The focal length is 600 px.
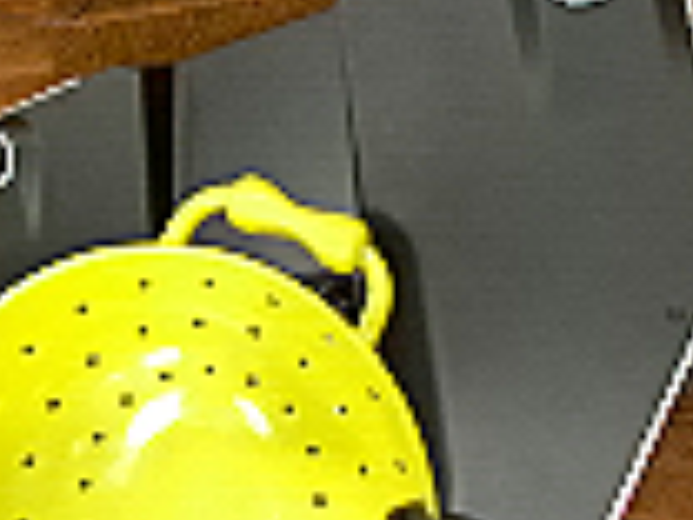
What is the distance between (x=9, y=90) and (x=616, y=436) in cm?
93.9

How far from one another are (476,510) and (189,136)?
0.396m

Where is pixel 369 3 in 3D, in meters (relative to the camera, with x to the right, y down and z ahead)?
(0.017, -0.188, 0.443)

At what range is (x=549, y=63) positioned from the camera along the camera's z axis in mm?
391

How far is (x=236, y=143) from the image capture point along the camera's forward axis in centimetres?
53.6

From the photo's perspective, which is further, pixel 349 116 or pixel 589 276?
pixel 349 116

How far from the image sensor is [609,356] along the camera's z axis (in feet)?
1.169

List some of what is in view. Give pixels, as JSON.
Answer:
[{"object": "lime-yellow bowl", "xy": [156, 430]}]

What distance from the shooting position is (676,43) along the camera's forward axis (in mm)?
365

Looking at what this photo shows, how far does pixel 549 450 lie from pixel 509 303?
0.091m

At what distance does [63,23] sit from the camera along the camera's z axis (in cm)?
80.2

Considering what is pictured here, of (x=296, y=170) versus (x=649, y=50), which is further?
(x=296, y=170)

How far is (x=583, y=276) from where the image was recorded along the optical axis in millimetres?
368

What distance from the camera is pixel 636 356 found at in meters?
0.350

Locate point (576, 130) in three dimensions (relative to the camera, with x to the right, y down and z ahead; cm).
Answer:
(14.4, -8.2, 38.1)

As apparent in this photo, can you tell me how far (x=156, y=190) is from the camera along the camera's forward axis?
539 mm

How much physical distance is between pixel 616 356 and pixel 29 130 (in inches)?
21.81
